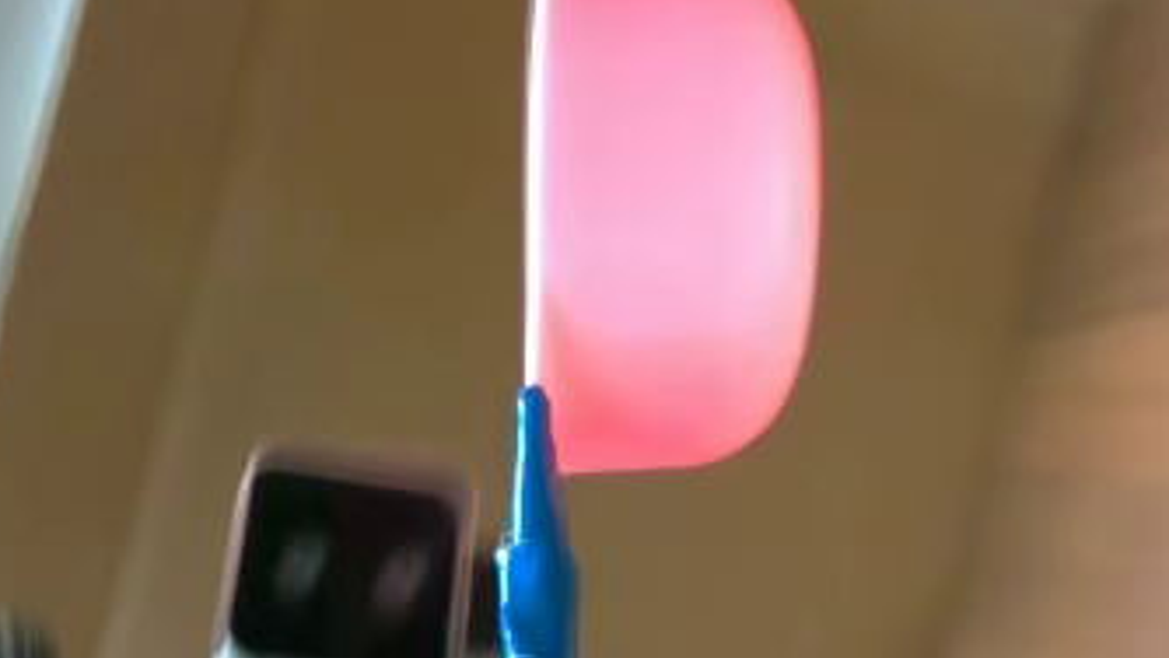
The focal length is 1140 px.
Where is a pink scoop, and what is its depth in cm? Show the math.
Location: (670, 71)
Endpoints: (530, 197), (817, 197)
Apparent span = 817 - 530 = 287 px
Actual span ≈ 3.3 cm
Depth = focal length × actual span / apparent span = 1140 × 3.3 / 287 = 13.1 cm
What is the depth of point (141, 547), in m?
0.844
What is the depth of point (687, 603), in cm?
84.7
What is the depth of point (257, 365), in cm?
84.7
